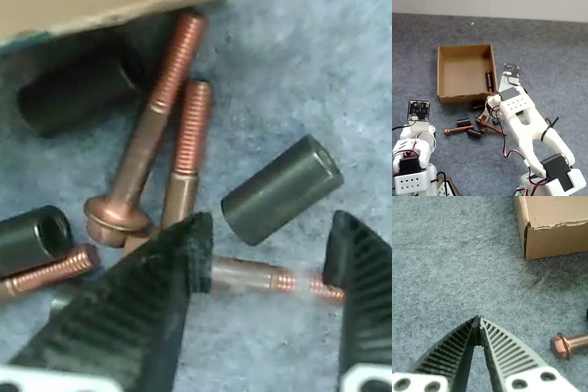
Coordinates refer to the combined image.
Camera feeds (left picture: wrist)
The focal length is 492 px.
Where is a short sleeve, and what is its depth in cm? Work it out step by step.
Pixel: (281, 189)
Endpoints: (230, 226), (329, 156)
Size in pixels = √((329 − 230)² + (226 − 156)²) = 121 px
True size ≈ 3.7 cm
Distance from the camera = focal length × true size / size in pixels = 492 × 3.7 / 121 = 15.0 cm
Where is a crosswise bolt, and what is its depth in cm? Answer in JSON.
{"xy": [266, 281], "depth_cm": 16.2}
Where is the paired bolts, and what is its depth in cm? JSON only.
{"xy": [150, 129], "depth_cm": 15.0}
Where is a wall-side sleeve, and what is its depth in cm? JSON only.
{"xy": [78, 96], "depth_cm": 14.2}
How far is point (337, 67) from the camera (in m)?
0.146
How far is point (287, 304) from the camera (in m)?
0.169
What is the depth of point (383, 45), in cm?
14.3
